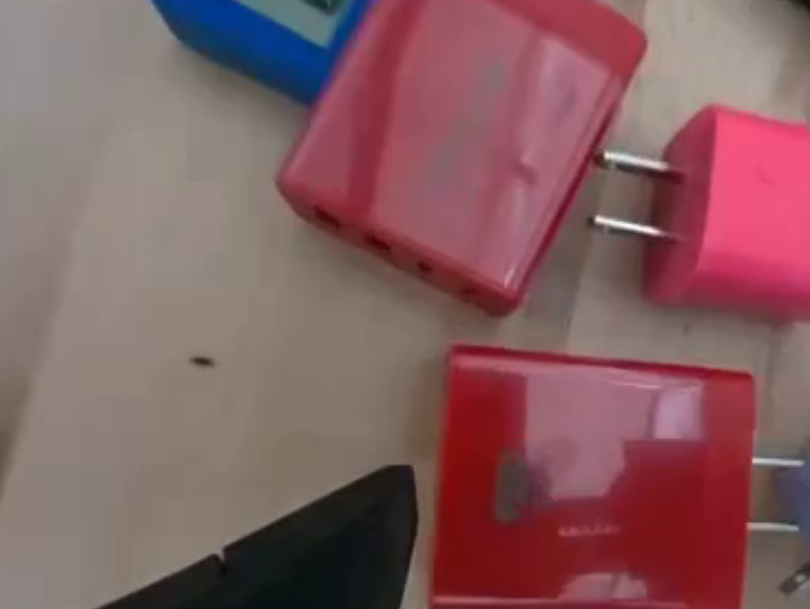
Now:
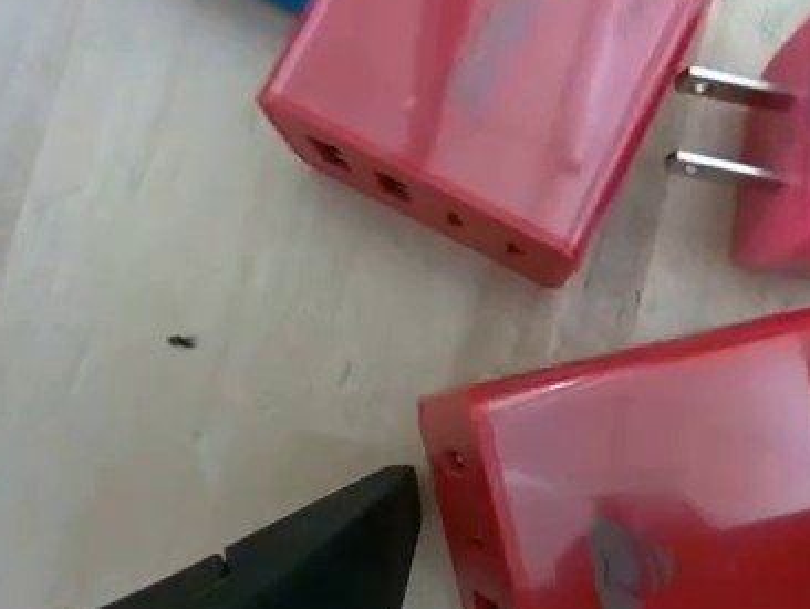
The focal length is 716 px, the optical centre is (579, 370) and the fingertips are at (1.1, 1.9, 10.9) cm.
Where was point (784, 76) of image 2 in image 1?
[677, 158]
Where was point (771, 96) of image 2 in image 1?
[668, 173]
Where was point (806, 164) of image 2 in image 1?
[691, 229]
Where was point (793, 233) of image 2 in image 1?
[682, 280]
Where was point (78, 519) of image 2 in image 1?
[119, 506]
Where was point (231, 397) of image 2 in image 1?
[241, 407]
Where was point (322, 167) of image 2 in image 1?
[316, 222]
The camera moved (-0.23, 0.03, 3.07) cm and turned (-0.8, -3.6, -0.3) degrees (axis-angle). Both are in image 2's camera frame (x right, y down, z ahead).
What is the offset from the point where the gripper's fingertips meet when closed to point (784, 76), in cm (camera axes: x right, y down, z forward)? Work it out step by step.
In image 1: (677, 158)
Lens distortion: small
With the camera's turn undone = (677, 158) rotated by (0.8, 3.6, 0.3) degrees = (725, 145)
Disparity in y = 145 − 76 = 69 px
Pixels from centre = 145 − 370 = -225 px
Depth = (focal length × move down − pixels from centre × move ahead) ÷ disparity = (716 × 0.03 − (-225) × 3.07) ÷ 69 = (21.48 − (-690.75)) ÷ 69 = 712.23 ÷ 69 = 10.3 cm
Right of the camera = (x − centre x) × depth ÷ focal length = (784 − 579) × 10.3 ÷ 716 = 2.9 cm
Down from the camera = (y − centre y) × depth ÷ focal length = (76 − 370) × 10.3 ÷ 716 = -4.2 cm
Offset = (right, down, depth) − fingertips = (2.9, -4.2, 10.3) − (1.1, 1.9, 10.9) = (1.8, -6.1, -0.6) cm
Would closing now pinch that exact spot? no
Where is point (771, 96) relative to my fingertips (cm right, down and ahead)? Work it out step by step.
In image 1: (668, 173)
Lens distortion: small
With the camera's turn undone = (668, 173) rotated by (0.8, 3.6, 0.3) degrees = (716, 161)
Disparity in y = 161 − 96 = 65 px
Pixels from centre = 161 − 370 = -209 px
Depth = (focal length × move down − pixels from centre × move ahead) ÷ disparity = (716 × 0.03 − (-209) × 3.07) ÷ 65 = (21.48 − (-641.63)) ÷ 65 = 663.11 ÷ 65 = 10.2 cm
Right of the camera = (x − centre x) × depth ÷ focal length = (771 − 579) × 10.2 ÷ 716 = 2.7 cm
Down from the camera = (y − centre y) × depth ÷ focal length = (96 − 370) × 10.2 ÷ 716 = -3.9 cm
Offset = (right, down, depth) − fingertips = (2.7, -3.9, 10.2) − (1.1, 1.9, 10.9) = (1.6, -5.8, -0.7) cm
Would closing now pinch that exact spot? no
